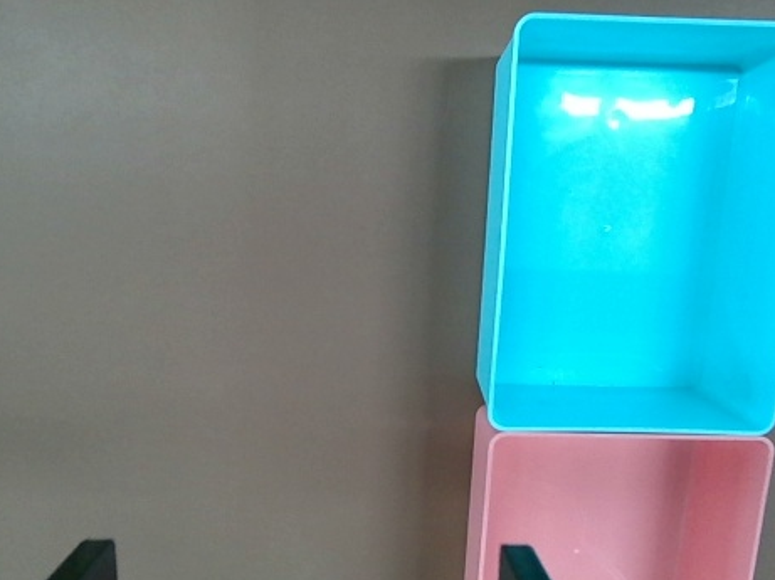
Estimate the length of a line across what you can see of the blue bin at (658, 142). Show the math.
True size ≈ 32.0 cm
Opposite edges: (642, 432), (669, 19)
Apparent size = √((669 − 642)² + (432 − 19)²) = 414 px
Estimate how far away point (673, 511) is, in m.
0.651
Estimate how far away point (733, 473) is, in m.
0.579
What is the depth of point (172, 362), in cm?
61.6
